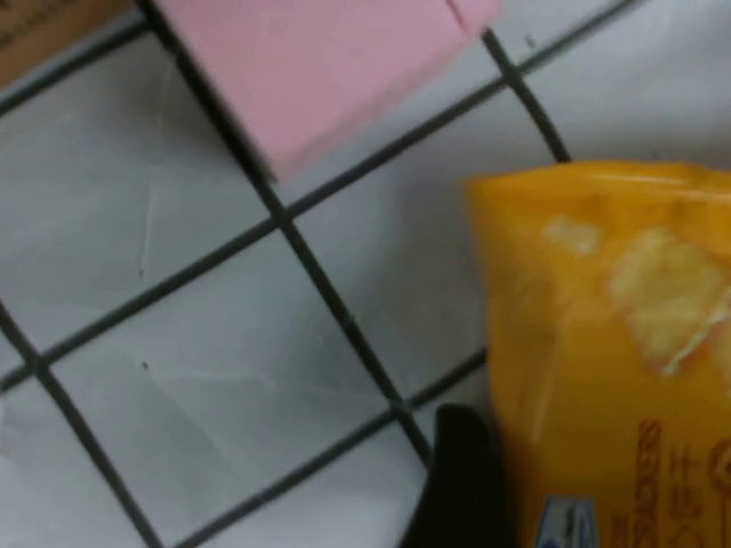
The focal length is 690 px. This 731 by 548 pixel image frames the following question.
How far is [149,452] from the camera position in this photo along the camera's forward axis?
131 millimetres

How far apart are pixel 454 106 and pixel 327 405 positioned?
6.4 cm

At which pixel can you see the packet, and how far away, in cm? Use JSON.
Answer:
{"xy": [605, 344], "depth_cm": 10.3}

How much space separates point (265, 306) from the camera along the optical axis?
0.13m

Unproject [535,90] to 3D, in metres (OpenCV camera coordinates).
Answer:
(0.034, -0.038, 0.138)

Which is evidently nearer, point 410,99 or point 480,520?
point 480,520

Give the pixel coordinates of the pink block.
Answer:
(310, 69)

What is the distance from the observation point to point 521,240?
0.363 ft

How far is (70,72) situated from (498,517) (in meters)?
0.11

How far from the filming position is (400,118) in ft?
0.44

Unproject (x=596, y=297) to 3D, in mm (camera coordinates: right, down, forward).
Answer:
(36, 2, 105)

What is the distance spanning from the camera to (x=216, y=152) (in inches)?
5.21

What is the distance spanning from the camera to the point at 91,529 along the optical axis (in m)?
0.13

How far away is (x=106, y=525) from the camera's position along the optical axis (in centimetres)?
13.1

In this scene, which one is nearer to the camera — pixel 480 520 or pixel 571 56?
pixel 480 520

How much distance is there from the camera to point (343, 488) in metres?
0.13

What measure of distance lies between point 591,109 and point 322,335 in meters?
0.07

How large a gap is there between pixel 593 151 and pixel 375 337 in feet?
0.19
